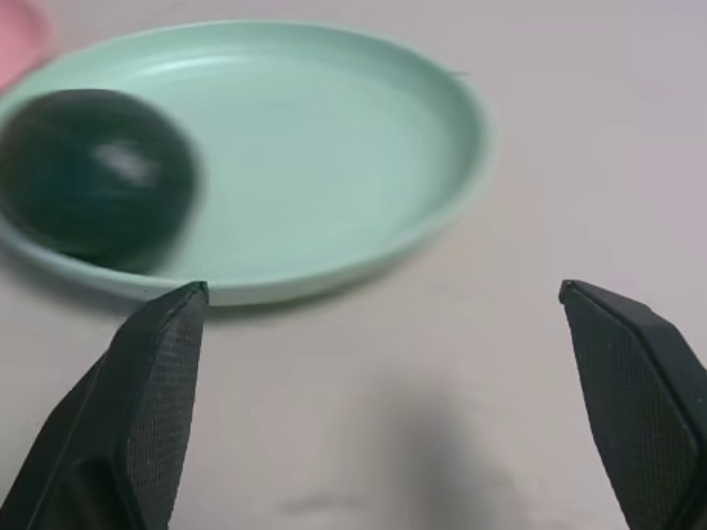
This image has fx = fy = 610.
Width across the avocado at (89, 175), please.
5.5 centimeters
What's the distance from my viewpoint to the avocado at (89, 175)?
16.2 centimeters
